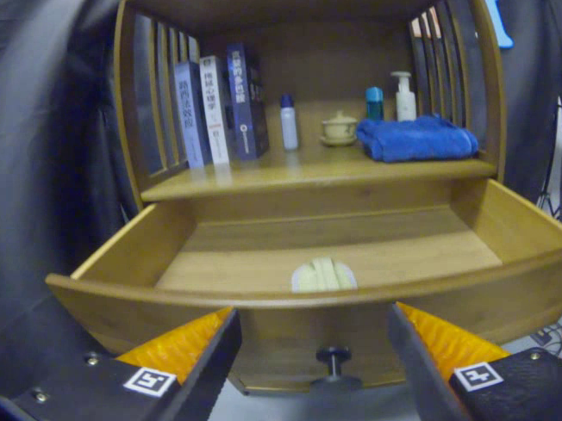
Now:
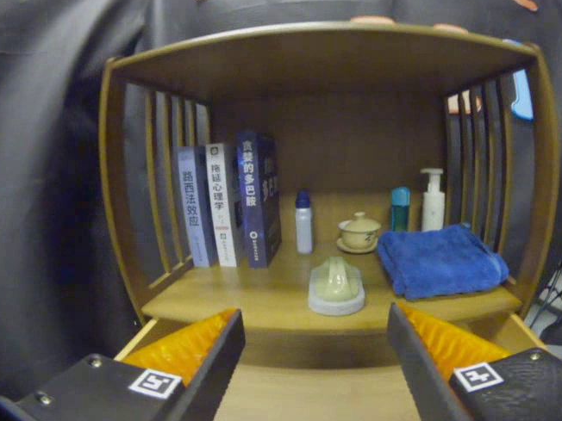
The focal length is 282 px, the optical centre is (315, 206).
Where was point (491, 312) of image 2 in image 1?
[468, 174]
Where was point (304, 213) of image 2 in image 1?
[289, 112]
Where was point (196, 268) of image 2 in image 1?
[192, 168]
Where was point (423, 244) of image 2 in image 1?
[398, 125]
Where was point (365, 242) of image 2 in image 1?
[346, 133]
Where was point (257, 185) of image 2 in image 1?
[245, 85]
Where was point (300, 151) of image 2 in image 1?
[281, 68]
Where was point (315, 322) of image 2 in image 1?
[302, 178]
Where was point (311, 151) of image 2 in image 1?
[291, 68]
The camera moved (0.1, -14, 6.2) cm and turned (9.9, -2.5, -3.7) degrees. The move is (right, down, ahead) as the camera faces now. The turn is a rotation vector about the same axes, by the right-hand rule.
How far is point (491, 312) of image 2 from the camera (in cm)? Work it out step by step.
Same point in image 1: (468, 174)
Lens distortion: too large to triangulate
Depth by eye: about 29.1 cm
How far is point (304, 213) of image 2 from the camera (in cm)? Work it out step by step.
Same point in image 1: (289, 112)
Lens distortion: too large to triangulate
Depth by eye: about 53.1 cm
